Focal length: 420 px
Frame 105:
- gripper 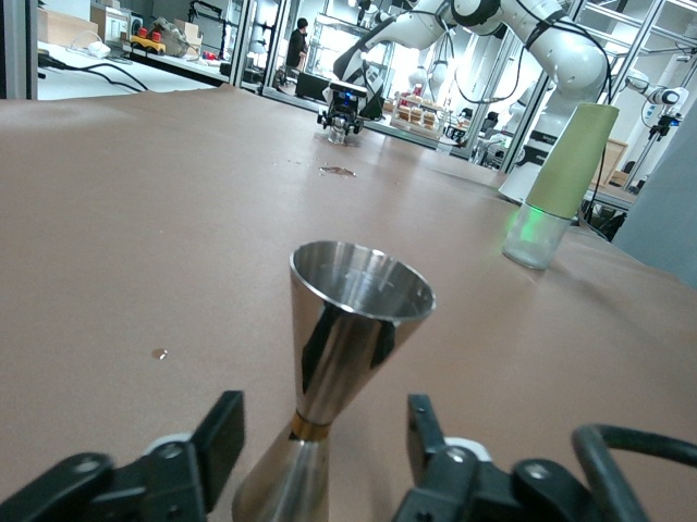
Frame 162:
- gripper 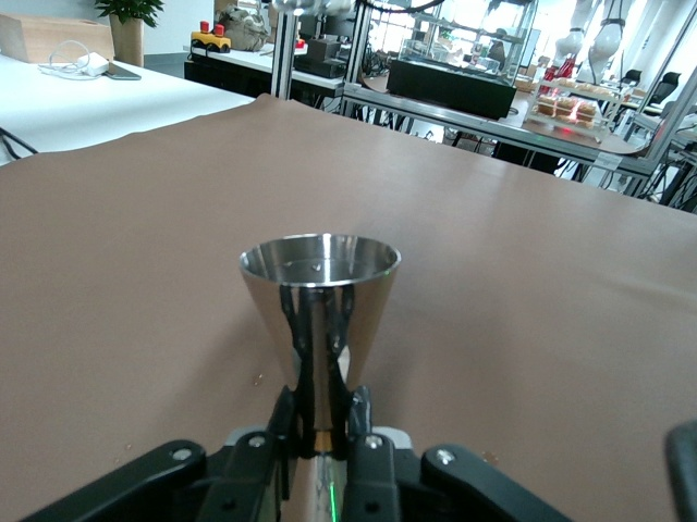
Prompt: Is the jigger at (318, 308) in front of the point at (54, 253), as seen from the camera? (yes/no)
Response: yes

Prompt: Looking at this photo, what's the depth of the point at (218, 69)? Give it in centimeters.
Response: 179.0 centimeters

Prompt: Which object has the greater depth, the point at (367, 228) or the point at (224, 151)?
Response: the point at (224, 151)

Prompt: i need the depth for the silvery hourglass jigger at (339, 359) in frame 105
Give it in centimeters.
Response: 12.9 centimeters

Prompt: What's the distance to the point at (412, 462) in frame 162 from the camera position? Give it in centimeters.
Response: 11.8 centimeters

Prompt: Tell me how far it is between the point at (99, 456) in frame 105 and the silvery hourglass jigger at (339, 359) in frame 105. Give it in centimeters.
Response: 6.9 centimeters

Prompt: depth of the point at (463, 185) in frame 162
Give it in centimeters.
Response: 83.1 centimeters

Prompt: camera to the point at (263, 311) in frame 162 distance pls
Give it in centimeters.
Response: 11.2 centimeters

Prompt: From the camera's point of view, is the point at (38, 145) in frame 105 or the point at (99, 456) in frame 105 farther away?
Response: the point at (38, 145) in frame 105

